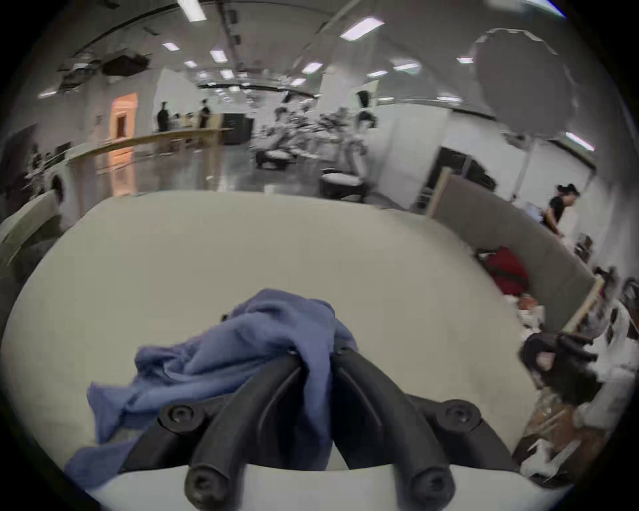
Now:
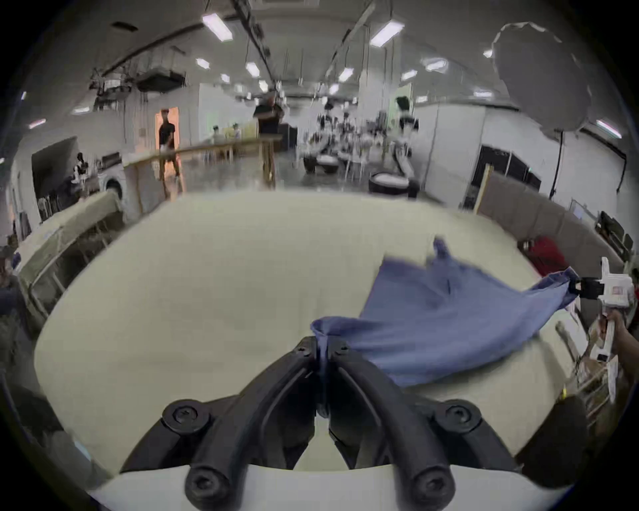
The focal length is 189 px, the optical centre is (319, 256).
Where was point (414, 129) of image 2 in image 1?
[373, 127]
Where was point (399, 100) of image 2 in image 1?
[360, 95]
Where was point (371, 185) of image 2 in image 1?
[321, 183]
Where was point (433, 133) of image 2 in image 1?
[391, 132]
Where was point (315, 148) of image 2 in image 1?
[268, 142]
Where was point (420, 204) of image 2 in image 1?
[372, 209]
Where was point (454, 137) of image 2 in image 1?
[413, 137]
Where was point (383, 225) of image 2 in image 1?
[318, 238]
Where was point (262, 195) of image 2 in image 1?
[185, 198]
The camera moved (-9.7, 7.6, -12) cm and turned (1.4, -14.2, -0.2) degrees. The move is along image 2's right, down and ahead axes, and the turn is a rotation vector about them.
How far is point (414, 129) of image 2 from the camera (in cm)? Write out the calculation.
Match in image 1: (373, 127)
Lens distortion: too large to triangulate
Depth by eye ~ 188.4 cm
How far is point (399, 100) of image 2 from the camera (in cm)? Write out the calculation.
Match in image 1: (360, 95)
Lens distortion: too large to triangulate
Depth by eye ~ 176.0 cm
